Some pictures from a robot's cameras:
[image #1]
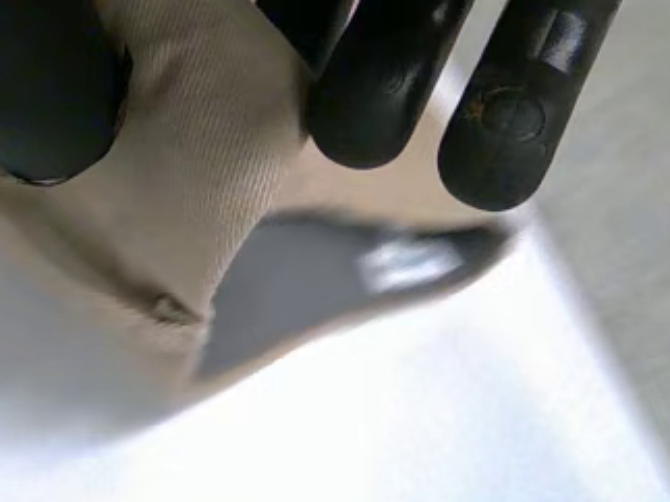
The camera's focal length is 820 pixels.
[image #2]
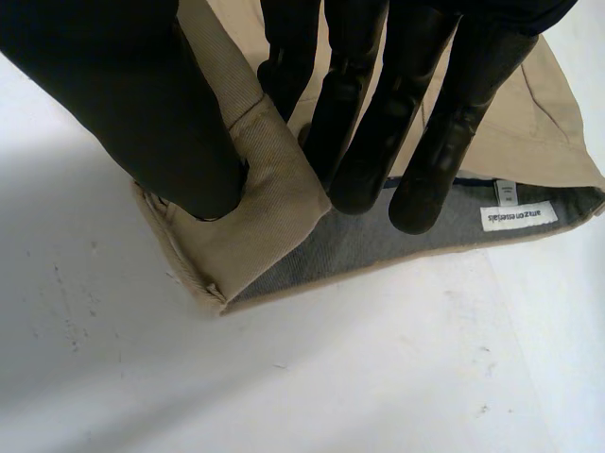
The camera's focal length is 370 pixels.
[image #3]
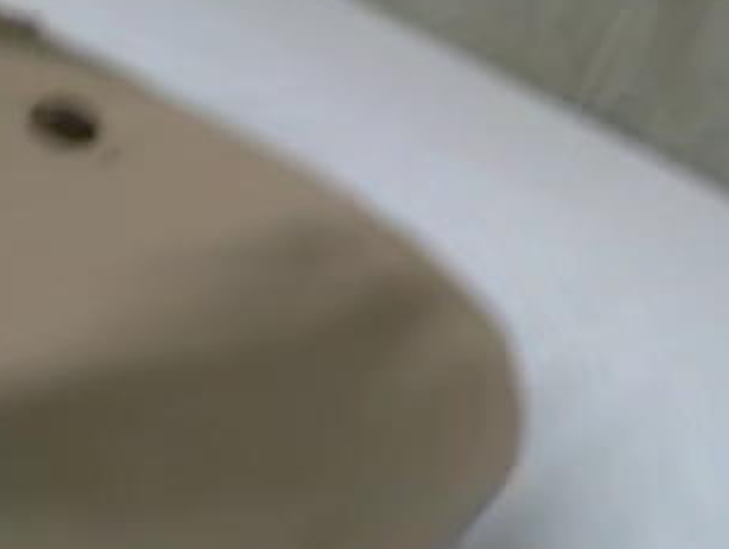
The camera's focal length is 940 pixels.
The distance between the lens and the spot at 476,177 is 0.497 metres.
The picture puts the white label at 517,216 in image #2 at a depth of 0.274 metres.
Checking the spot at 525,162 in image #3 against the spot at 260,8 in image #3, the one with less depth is the spot at 525,162 in image #3.
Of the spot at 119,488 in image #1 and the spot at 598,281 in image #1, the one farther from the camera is the spot at 598,281 in image #1.
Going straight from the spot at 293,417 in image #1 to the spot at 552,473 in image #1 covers 0.207 metres.
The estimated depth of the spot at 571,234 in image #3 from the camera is 0.473 metres.
